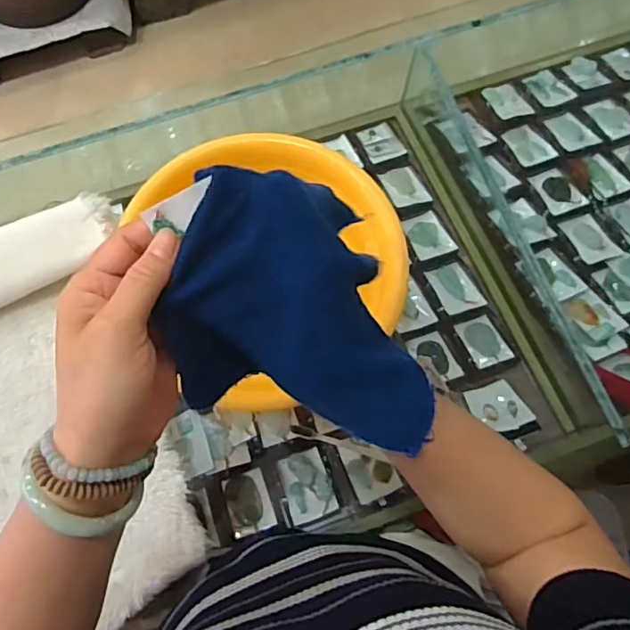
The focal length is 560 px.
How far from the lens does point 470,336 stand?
2.373ft

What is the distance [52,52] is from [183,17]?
43.9cm

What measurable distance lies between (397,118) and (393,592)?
717 mm

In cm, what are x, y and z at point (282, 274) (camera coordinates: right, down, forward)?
(-1.7, -2.1, 28.7)

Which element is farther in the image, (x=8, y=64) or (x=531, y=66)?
(x=8, y=64)

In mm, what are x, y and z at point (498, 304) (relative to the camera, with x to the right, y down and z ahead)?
(248, -14, 764)

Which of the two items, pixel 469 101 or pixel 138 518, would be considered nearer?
pixel 138 518

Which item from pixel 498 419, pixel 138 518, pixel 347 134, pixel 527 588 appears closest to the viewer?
pixel 527 588

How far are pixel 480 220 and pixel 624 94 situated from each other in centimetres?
32.4

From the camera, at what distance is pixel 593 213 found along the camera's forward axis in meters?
0.79

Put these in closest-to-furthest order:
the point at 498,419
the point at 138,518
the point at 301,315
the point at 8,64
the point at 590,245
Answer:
the point at 301,315
the point at 138,518
the point at 498,419
the point at 590,245
the point at 8,64

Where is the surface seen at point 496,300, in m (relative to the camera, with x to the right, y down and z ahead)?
(0.246, -0.019, 0.765)

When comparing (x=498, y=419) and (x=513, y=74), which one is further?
(x=513, y=74)

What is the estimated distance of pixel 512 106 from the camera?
2.806 ft

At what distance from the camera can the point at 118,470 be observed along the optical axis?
28.4 centimetres

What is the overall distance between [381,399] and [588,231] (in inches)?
23.16

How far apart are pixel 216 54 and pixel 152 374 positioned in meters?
1.90

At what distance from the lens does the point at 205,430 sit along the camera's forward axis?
666 millimetres

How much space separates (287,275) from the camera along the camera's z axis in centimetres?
28.8

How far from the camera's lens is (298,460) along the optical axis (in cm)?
65.9

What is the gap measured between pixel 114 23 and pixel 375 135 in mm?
1329

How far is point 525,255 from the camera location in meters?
0.68

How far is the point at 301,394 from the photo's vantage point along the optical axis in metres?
0.33
